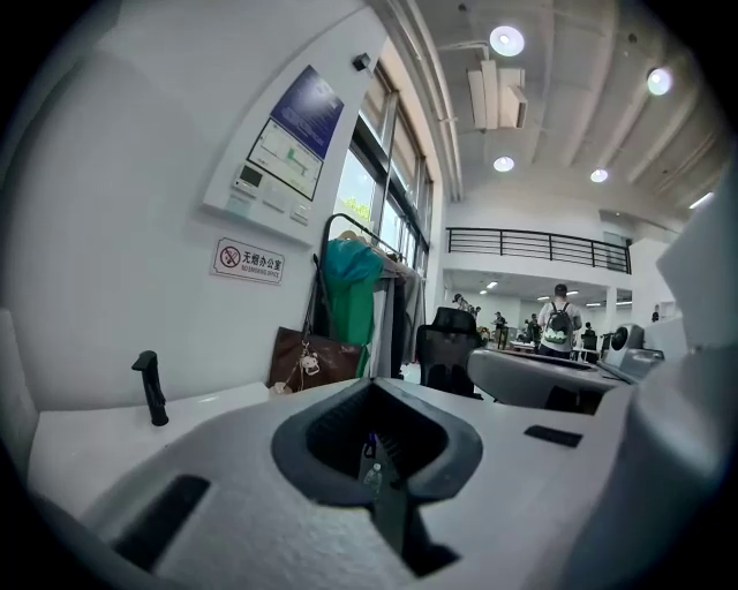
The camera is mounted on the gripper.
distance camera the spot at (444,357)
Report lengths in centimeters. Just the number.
112
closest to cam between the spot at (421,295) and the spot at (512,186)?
spot at (421,295)
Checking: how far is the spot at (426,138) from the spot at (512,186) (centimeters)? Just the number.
335
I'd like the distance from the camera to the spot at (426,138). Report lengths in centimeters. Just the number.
280
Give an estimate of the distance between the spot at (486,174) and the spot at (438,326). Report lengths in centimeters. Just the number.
598
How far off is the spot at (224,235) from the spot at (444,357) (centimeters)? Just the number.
134
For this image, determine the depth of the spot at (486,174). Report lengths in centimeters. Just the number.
422
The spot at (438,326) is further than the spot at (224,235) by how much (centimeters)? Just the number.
74
